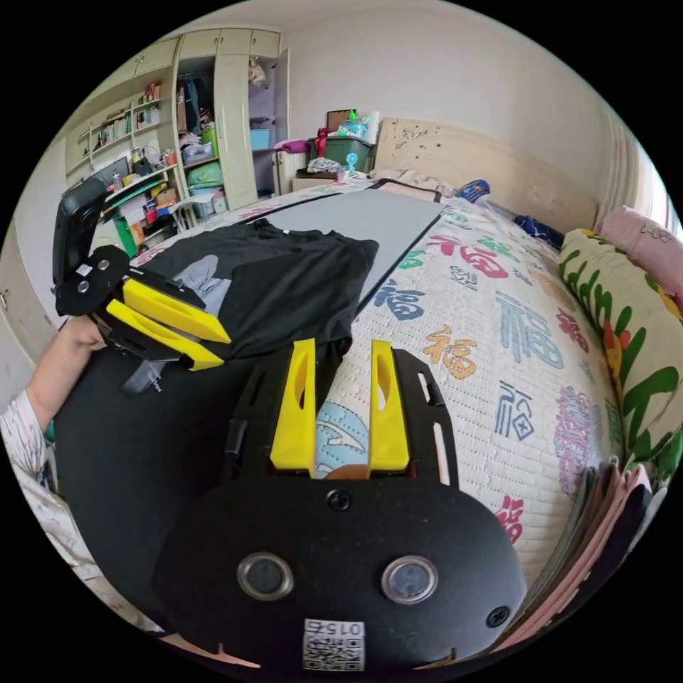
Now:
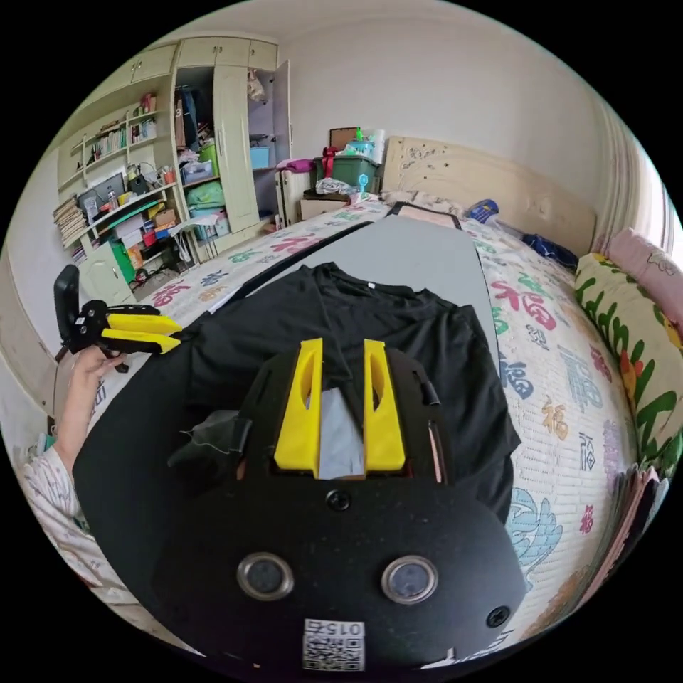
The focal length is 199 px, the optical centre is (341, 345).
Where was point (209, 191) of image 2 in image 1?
[208, 171]
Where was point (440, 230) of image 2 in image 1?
[415, 202]
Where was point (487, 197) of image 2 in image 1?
[480, 177]
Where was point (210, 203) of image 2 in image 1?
[209, 183]
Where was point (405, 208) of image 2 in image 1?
[388, 184]
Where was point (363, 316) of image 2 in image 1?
[263, 251]
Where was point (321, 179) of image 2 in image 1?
[314, 159]
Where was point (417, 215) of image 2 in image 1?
[398, 190]
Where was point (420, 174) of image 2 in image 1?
[411, 154]
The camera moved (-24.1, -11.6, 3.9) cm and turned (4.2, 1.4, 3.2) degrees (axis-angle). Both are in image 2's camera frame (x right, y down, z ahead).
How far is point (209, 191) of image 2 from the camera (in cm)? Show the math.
In image 1: (208, 171)
Lens distortion: too large to triangulate
Estimated depth ~ 172.4 cm
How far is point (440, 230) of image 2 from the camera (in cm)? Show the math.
In image 1: (415, 202)
Lens distortion: too large to triangulate
Estimated depth ~ 95.8 cm
